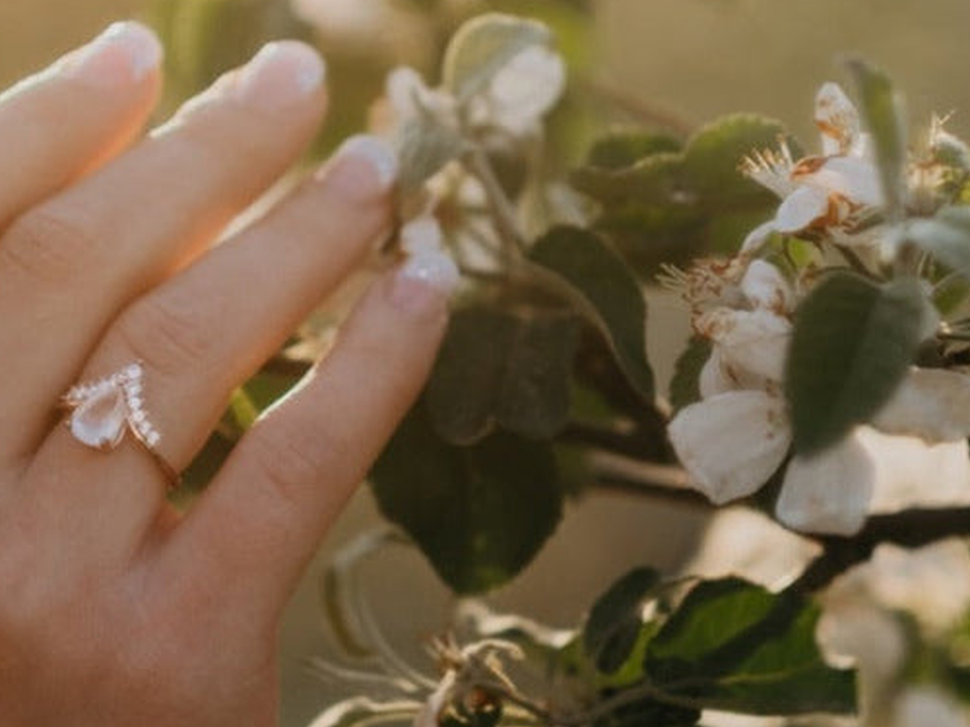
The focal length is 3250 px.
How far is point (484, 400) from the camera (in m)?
0.45
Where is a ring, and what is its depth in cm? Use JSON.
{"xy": [115, 417], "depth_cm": 42.3}
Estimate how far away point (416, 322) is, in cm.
44.0
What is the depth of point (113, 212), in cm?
43.7
